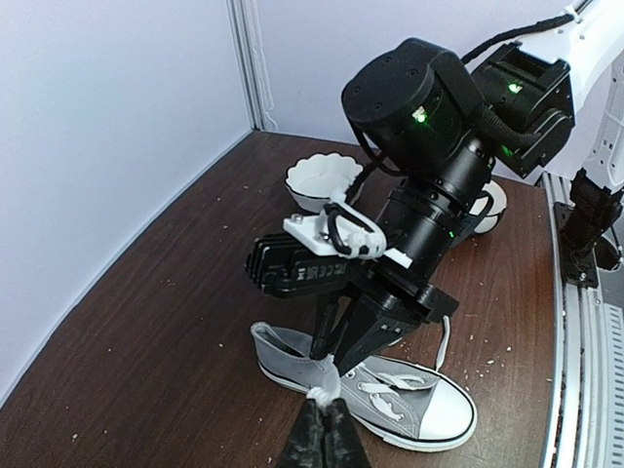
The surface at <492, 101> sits 19cm from the camera.
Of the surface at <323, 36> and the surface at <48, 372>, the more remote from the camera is the surface at <323, 36>.
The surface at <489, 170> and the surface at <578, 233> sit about 37cm from each other.
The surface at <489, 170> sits 21cm from the camera.
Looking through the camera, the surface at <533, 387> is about 31cm away.
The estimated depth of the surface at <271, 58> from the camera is 72cm.
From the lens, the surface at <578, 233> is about 42cm away.
